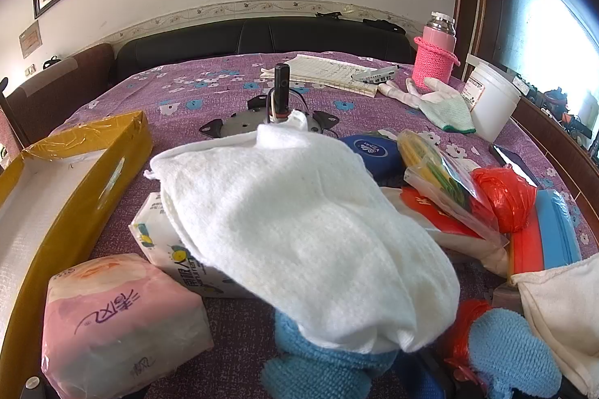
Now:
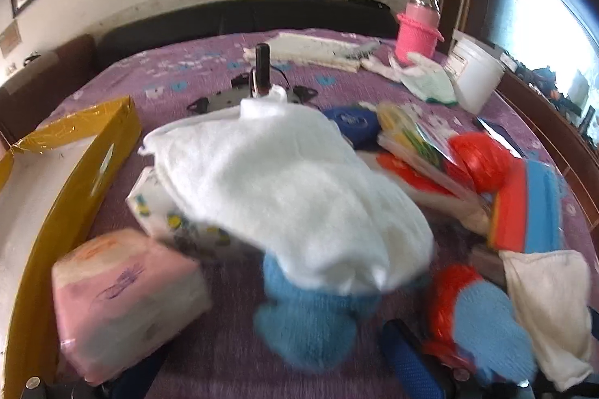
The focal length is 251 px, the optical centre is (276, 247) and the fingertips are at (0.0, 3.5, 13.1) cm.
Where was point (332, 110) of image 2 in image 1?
[351, 138]
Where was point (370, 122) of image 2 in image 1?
[390, 152]
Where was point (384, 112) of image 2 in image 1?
[406, 143]
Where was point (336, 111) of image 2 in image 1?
[354, 139]
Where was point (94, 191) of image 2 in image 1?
[100, 207]
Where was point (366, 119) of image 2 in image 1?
[386, 148]
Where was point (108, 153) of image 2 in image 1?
[117, 169]
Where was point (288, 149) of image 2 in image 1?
[311, 186]
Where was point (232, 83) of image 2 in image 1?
[248, 105]
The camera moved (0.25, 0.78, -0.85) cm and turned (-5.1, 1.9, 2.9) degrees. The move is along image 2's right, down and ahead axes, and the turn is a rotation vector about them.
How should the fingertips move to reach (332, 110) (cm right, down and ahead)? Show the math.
Match in image 1: (351, 138)
Lens distortion: too large to triangulate
Depth by eye: about 17.6 cm
Right of the camera: about 4.5 cm
Down from the camera: about -11.0 cm
Offset = (right, down, depth) - fingertips = (4.5, -11.0, 17.6) - (0.0, 3.5, 13.1) = (4.5, -14.5, 4.5) cm
Would the fingertips close on that exact spot? no
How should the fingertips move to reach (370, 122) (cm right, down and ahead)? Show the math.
Match in image 1: (390, 152)
Lens distortion: too large to triangulate
Depth by eye: about 16.6 cm
Right of the camera: about 7.2 cm
Down from the camera: about -9.7 cm
Offset = (right, down, depth) - fingertips = (7.2, -9.7, 16.6) - (0.0, 3.5, 13.1) = (7.2, -13.2, 3.5) cm
Would the fingertips close on that exact spot? no
